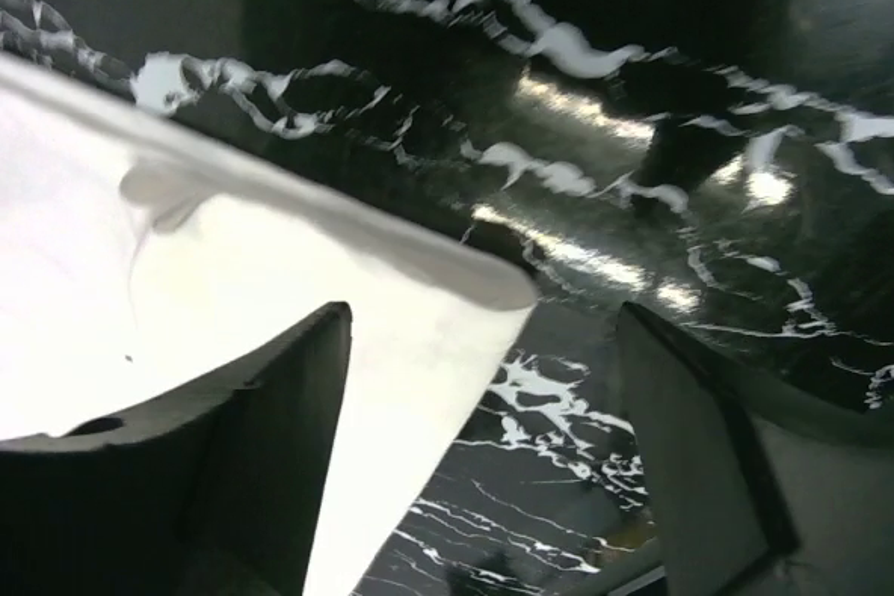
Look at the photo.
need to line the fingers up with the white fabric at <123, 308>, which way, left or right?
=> left
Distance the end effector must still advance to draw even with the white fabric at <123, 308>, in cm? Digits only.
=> 5.2
